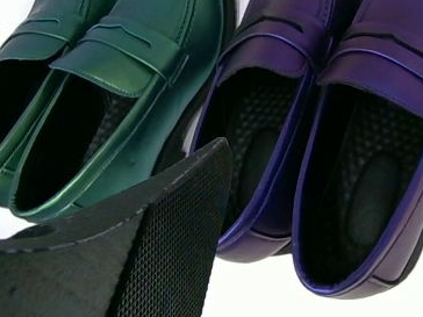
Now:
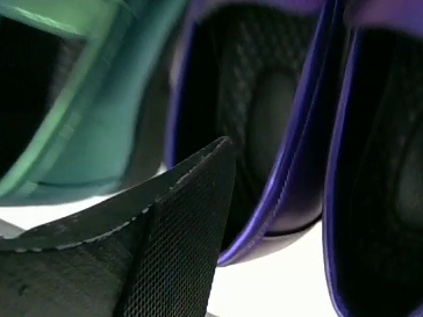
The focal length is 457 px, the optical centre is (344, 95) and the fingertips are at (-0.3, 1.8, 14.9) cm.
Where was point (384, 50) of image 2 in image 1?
[342, 109]
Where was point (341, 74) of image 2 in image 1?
[312, 119]
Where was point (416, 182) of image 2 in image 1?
[363, 209]
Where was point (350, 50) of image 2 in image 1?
[320, 101]
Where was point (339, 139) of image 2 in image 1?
[307, 161]
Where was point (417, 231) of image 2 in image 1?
[363, 247]
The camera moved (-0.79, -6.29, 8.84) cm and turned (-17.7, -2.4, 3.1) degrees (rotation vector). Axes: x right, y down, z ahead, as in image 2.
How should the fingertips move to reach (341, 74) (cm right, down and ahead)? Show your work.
Match in image 1: (312, 119)
Lens distortion: small
Without the rotation = (312, 119) rotated by (17.7, 2.4, -3.1) degrees = (328, -23)
Disparity in y = -23 - 74 = -97 px
Pixels from centre = -23 - 95 = -118 px
Depth = (focal length × move down - pixels from centre × move ahead) / disparity = (457 × (-6.29) - (-118) × 8.84) / (-97) = (-2874.53 - (-1043.12)) / (-97) = -1831.41 / (-97) = 18.9 cm
Right of the camera = (x - centre x) × depth / focal length = (341 - 344) × 18.9 / 457 = -0.1 cm
Down from the camera = (y - centre y) × depth / focal length = (74 - 95) × 18.9 / 457 = -0.9 cm
From the fingertips = (right, down, depth) - fingertips = (-0.1, -0.9, 18.9) - (-0.3, 1.8, 14.9) = (0.2, -2.7, 4.0) cm
Is that point where the fingertips would close? no
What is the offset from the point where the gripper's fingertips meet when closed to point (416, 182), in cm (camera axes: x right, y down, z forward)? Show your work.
Match in image 1: (363, 209)
Lens distortion: small
Without the rotation = (363, 209) rotated by (17.7, 2.4, -3.1) degrees = (384, 64)
Disparity in y = 64 - 182 = -118 px
Pixels from centre = 64 - 95 = -31 px
Depth = (focal length × move down - pixels from centre × move ahead) / disparity = (457 × (-6.29) - (-31) × 8.84) / (-118) = (-2874.53 - (-274.04)) / (-118) = -2600.49 / (-118) = 22.0 cm
Right of the camera = (x - centre x) × depth / focal length = (416 - 344) × 22.0 / 457 = 3.5 cm
Down from the camera = (y - centre y) × depth / focal length = (182 - 95) × 22.0 / 457 = 4.2 cm
From the fingertips = (right, down, depth) - fingertips = (3.5, 4.2, 22.0) - (-0.3, 1.8, 14.9) = (3.8, 2.4, 7.1) cm
Is that point where the fingertips would close? no
